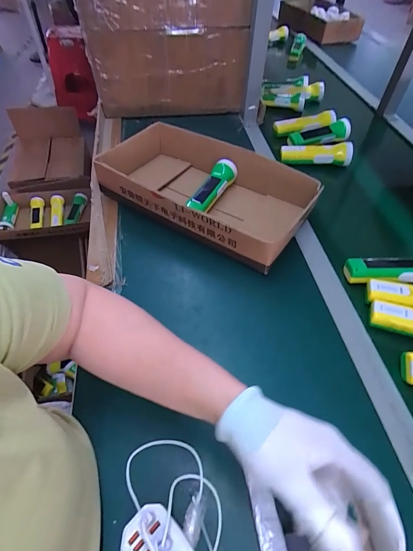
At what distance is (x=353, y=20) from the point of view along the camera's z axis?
1512mm

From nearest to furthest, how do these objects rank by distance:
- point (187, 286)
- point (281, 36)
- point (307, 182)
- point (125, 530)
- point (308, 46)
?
point (125, 530) < point (187, 286) < point (307, 182) < point (308, 46) < point (281, 36)

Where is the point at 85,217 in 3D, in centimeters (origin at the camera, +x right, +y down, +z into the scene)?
(-48.2, -23.1, 122.5)

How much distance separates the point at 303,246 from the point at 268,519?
1.366 feet

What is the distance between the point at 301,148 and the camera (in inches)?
31.32

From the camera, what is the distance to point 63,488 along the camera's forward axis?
0.818 ft

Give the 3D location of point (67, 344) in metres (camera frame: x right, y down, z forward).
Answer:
(-0.148, 0.074, 0.327)

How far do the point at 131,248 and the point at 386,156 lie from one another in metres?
1.04

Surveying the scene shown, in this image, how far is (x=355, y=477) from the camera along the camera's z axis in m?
0.23

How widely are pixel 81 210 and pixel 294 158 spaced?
2.788ft

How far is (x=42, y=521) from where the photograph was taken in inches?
8.89

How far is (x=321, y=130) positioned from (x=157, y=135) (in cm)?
44.6

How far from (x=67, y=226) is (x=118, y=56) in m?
0.59

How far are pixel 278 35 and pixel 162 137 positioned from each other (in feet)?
4.25

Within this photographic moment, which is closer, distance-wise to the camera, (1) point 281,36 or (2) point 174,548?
(2) point 174,548

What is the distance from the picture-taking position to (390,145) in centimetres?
109.4

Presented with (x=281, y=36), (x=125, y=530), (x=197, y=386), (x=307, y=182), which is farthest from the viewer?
(x=281, y=36)

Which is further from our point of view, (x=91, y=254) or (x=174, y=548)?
(x=91, y=254)

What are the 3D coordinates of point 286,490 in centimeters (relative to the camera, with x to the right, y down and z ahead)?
(5.6, 15.2, 21.7)

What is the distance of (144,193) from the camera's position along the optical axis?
0.57 m

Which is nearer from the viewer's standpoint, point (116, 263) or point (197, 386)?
point (197, 386)

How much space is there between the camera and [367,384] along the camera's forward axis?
1.425 feet

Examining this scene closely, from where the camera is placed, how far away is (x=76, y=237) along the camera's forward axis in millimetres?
1158
